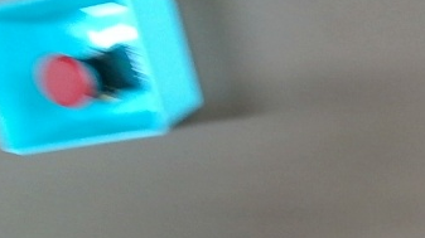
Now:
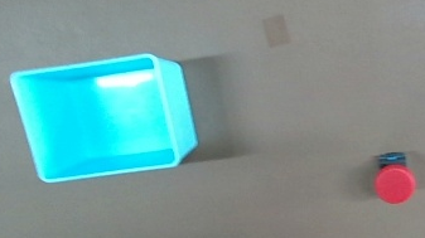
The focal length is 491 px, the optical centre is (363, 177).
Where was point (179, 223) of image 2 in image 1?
[188, 198]
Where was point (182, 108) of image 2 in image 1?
[172, 54]
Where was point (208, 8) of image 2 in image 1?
out of view
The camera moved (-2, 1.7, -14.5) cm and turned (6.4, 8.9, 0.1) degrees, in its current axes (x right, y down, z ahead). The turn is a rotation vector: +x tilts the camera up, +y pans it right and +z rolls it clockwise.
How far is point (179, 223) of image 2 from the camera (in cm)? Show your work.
Match in image 1: (188, 198)
Lens distortion: small
Without the rotation = (188, 198) rotated by (-6.4, -8.9, -0.1) degrees = (94, 258)
Shift in x = 94 - 179 = -85 px
Pixels from centre = 94 - 363 = -269 px
Depth = (focal length * move right - pixels from centre * move ahead) / shift = (491 * (-2) - (-269) * (-14.5)) / (-85) = (-982 - 3900.5) / (-85) = -4882.5 / (-85) = 57.4 cm
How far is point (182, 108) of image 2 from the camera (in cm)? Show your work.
Match in image 1: (172, 54)
Lens distortion: small
Without the rotation = (172, 54) rotated by (-6.4, -8.9, -0.1) degrees = (83, 104)
Shift in x = 83 - 182 = -99 px
Pixels from centre = 83 - 363 = -280 px
Depth = (focal length * move right - pixels from centre * move ahead) / shift = (491 * (-2) - (-280) * (-14.5)) / (-99) = (-982 - 4060) / (-99) = -5042 / (-99) = 50.9 cm
